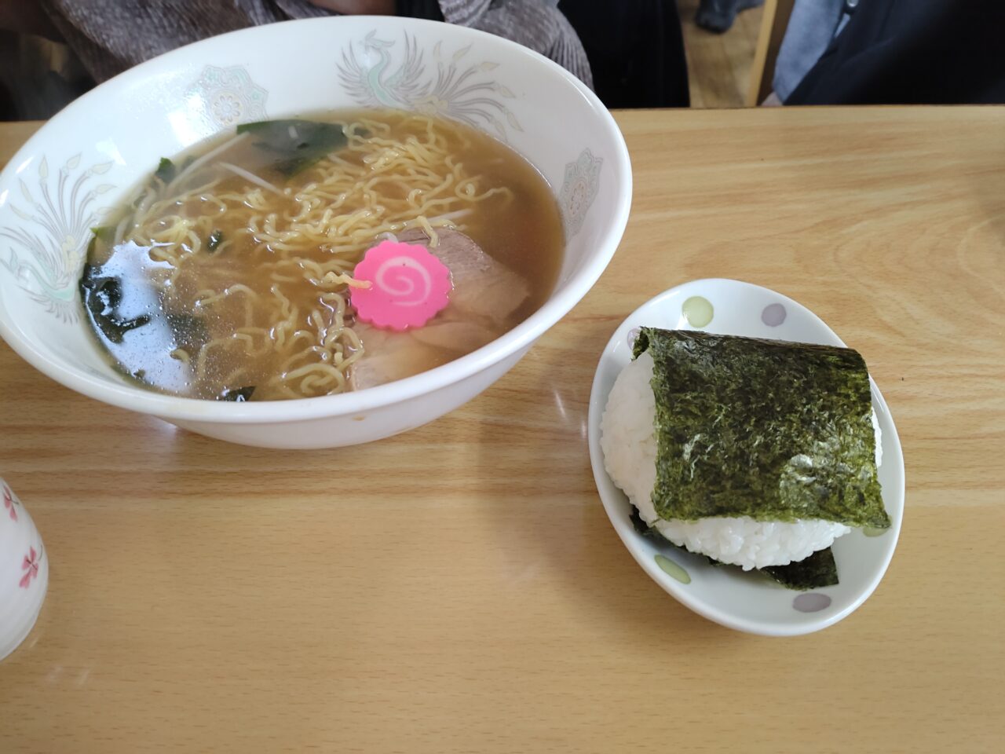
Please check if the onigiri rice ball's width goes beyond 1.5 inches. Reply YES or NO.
YES.
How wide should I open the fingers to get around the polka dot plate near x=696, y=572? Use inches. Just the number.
5.2
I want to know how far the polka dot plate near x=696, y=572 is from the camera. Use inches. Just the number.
13.3
